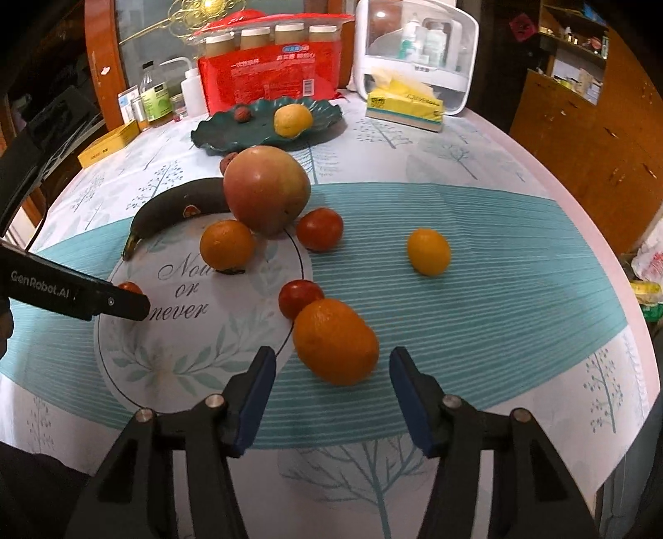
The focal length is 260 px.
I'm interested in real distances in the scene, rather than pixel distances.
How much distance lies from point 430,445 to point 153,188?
37.9 cm

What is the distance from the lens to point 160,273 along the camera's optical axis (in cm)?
18.0

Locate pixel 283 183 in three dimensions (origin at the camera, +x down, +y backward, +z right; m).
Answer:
(-0.068, -0.158, -0.033)

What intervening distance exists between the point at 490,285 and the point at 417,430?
0.151 m

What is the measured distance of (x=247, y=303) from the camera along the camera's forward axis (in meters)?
0.166

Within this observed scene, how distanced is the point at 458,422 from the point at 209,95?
0.594 meters

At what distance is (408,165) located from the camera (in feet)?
0.906

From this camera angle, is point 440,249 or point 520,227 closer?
point 440,249

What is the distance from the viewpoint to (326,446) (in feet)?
0.385

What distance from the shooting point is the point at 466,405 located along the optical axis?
0.071 meters

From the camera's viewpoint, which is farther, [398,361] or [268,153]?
[268,153]

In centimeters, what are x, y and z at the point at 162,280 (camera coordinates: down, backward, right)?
(-0.4, -17.6, -14.1)

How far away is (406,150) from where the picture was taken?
0.990 ft

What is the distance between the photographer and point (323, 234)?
0.574 ft

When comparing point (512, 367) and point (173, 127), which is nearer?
point (512, 367)

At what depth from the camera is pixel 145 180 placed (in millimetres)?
273

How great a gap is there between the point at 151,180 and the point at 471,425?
1.359ft
